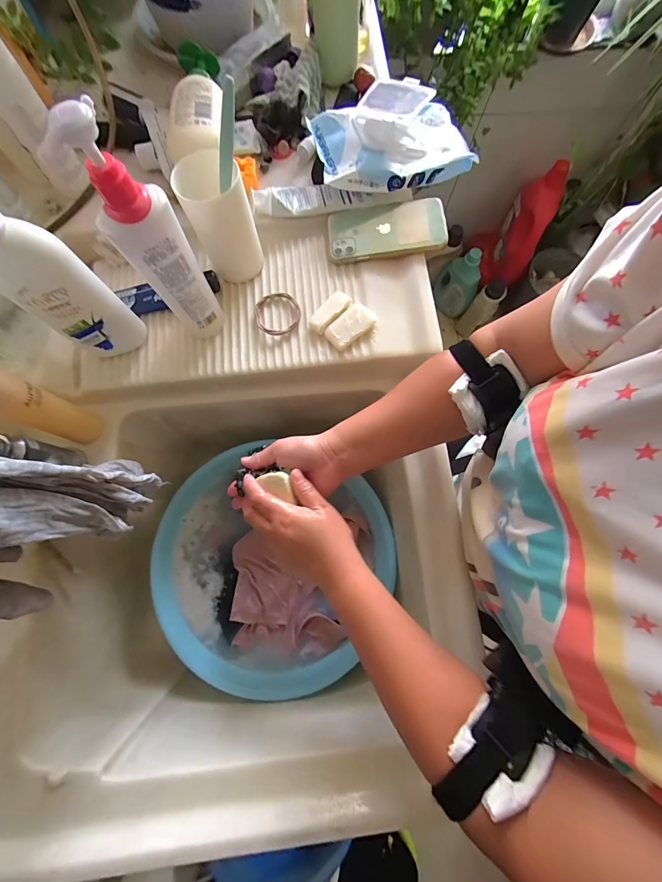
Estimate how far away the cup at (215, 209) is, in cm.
37.8
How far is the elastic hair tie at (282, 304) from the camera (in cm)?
41.4
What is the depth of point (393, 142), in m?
0.38
